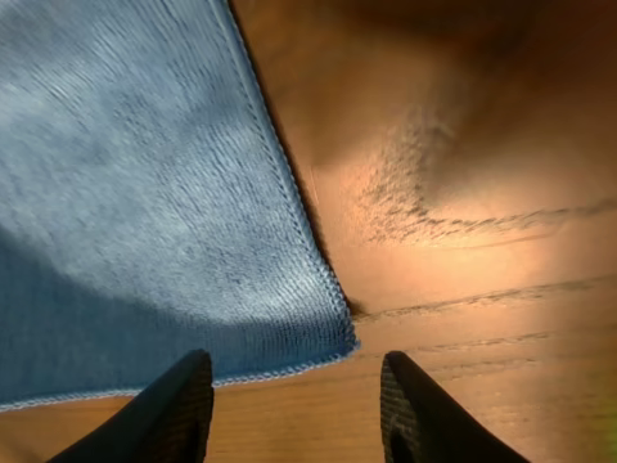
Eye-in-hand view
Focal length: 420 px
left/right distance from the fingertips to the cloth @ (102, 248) Left: 7.8 centimetres
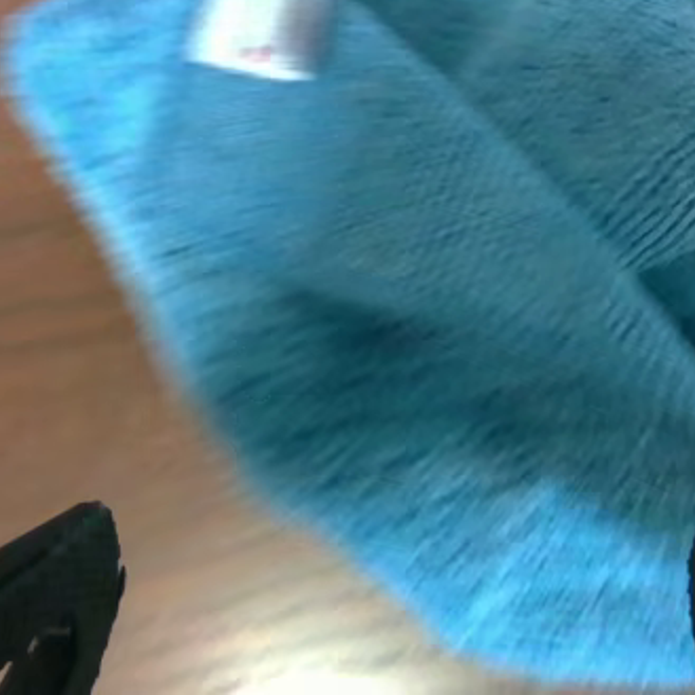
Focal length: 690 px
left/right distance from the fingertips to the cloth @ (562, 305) Right: 2.8 centimetres
